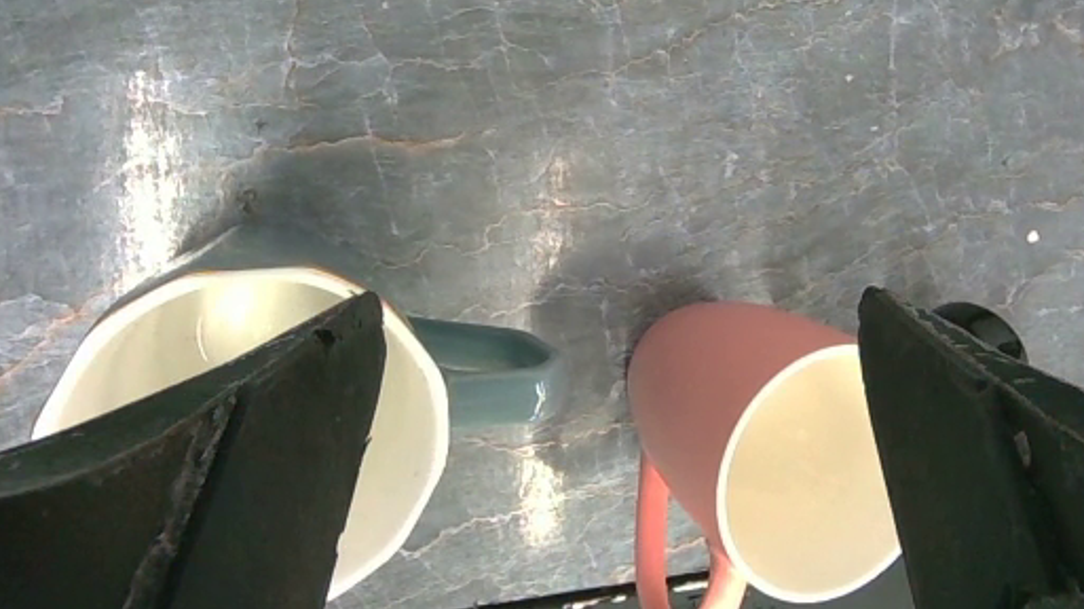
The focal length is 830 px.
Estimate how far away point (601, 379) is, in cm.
33.2
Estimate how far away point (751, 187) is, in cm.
34.6
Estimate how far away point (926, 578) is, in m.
0.116
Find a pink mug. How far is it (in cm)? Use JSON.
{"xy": [746, 392], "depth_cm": 24.3}
